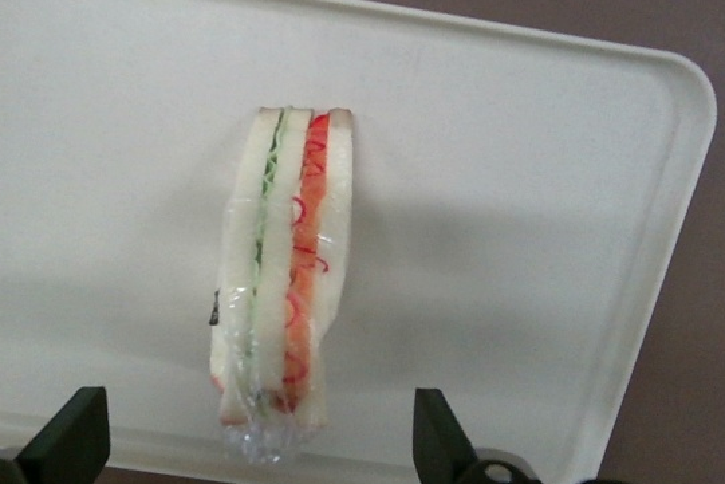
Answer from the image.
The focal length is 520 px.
how far to strafe and how far to raise or lower to aim at the sandwich at (280, 303)
=> The end effector points straight at the sandwich at (280, 303) after shifting 4 mm to the right and 21 mm up.
Robot, how far forward along the approach axis is the sandwich at (280, 303) from your fingertips?
=> To be level with the sandwich at (280, 303), the gripper must still advance 31 mm.
